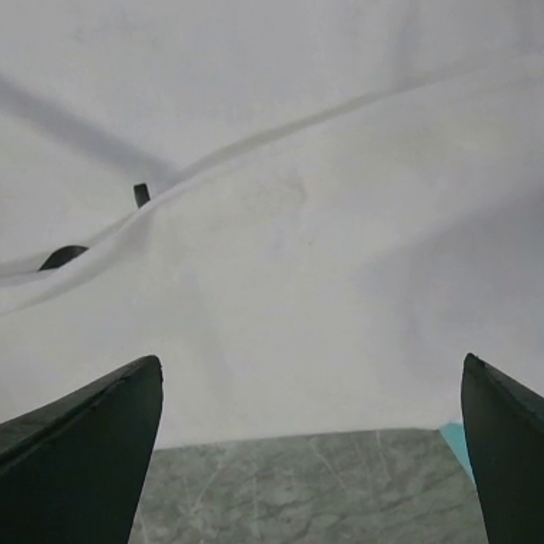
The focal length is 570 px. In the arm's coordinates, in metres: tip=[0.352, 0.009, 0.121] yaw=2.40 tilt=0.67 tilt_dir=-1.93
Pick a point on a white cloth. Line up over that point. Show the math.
White cloth: pixel (350, 233)
Spot straight below the gripper: (389, 280)
Offset right in the image ≈ -0.018 m
Offset up in the image ≈ 0.021 m
Image right, in the arm's axes = (cos(yaw), sin(yaw)) = (cos(2.40), sin(2.40)) = (-0.737, 0.675)
Image up, in the arm's axes = (-sin(yaw), cos(yaw)) = (-0.675, -0.737)
Move = offset right · image right + offset up · image up = -0.018 · (-0.737, 0.675) + 0.021 · (-0.675, -0.737) = (-0.001, -0.028) m
Target = tip + move = (0.352, 0.009) + (-0.001, -0.028) = (0.351, -0.019) m
Distance to move = √((-0.001)² + (-0.028)²) = 0.028 m
Lined up before the move (within 0.02 m)? 0.028 ≥ 0.02, so no
